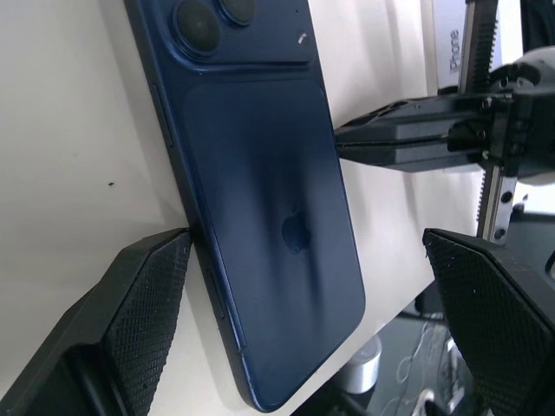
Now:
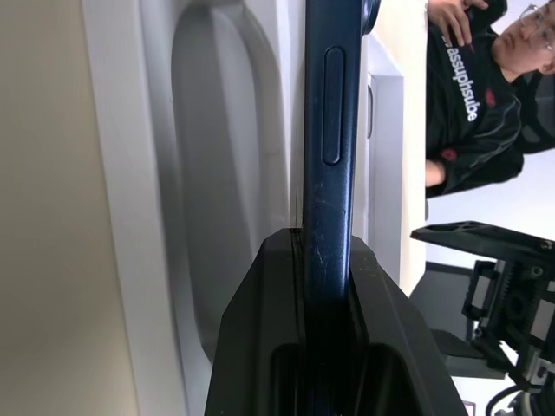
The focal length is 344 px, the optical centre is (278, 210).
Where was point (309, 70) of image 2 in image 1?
moved
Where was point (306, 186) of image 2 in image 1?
moved
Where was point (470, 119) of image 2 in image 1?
out of view
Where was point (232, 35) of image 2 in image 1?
out of view
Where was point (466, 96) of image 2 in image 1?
out of view
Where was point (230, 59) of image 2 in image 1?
out of view
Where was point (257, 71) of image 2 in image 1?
out of view
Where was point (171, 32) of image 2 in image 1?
out of view
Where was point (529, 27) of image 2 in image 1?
out of view
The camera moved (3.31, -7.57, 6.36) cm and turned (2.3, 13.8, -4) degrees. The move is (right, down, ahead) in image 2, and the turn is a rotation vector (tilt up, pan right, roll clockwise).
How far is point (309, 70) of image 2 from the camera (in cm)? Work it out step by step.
Same point in image 1: it moved, so can't triangulate
Depth ≈ 6.2 cm
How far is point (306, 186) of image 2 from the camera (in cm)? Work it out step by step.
Same point in image 1: it moved, so can't triangulate
Depth ≈ 6.4 cm
